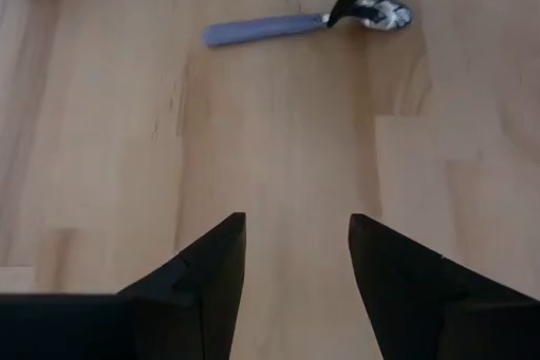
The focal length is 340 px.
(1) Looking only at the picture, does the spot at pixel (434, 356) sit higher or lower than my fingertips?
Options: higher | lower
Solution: lower
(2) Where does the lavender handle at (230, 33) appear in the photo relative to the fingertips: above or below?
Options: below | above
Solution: above
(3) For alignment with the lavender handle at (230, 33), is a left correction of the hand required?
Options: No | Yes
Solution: Yes
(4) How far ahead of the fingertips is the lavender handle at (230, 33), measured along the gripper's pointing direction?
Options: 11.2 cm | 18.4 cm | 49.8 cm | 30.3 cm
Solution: 18.4 cm
